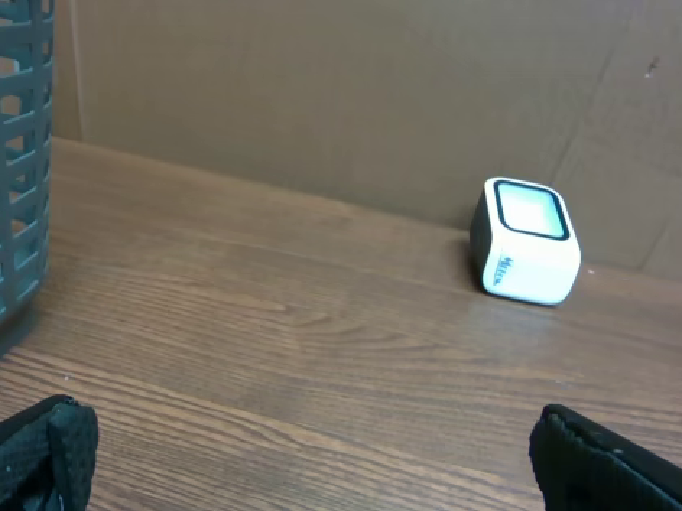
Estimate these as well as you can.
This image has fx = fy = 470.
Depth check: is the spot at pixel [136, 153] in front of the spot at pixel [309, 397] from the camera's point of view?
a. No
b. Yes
a
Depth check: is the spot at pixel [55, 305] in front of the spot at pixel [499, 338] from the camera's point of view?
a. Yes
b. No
a
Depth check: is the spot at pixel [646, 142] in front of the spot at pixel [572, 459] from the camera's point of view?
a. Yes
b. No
b
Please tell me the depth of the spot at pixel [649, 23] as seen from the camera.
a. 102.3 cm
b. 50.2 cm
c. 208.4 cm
b
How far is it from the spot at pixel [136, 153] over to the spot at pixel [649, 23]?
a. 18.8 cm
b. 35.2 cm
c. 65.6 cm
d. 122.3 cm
c
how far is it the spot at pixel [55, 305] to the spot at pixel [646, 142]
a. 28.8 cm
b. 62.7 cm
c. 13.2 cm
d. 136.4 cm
b
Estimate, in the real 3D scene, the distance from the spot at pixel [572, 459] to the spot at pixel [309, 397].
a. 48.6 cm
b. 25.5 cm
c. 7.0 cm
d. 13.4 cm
b
